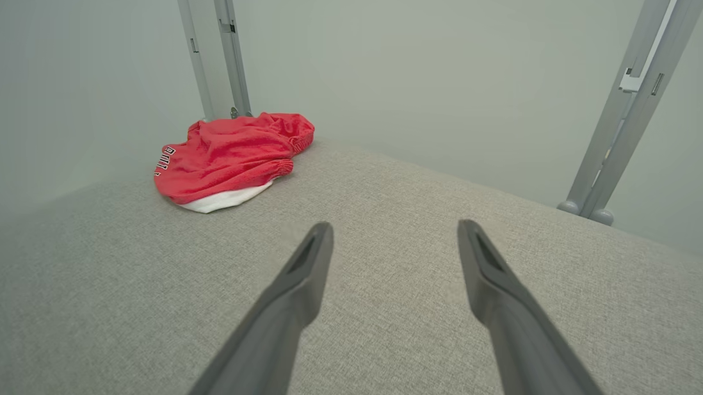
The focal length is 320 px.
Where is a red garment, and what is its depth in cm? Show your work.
Location: (237, 153)
Edges: (154, 171), (313, 133)
Apparent span = √((313 − 154)² + (171 − 133)²) = 163 px
Actual span ≈ 21.7 cm
Depth = focal length × actual span ÷ apparent span = 320 × 21.7 ÷ 163 = 42.6 cm
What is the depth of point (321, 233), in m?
0.099
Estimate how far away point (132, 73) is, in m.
0.741
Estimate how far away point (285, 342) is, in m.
0.069
